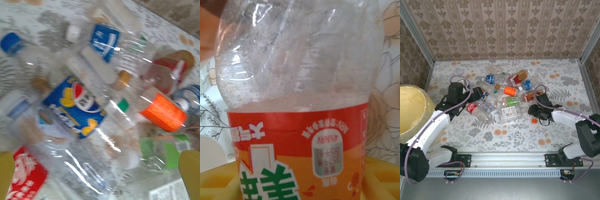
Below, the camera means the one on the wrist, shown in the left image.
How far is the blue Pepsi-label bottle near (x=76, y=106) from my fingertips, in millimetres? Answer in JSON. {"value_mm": 129}
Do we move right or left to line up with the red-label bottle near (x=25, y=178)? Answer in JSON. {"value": "left"}
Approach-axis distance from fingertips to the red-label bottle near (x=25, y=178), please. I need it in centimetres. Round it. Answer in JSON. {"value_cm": 4}
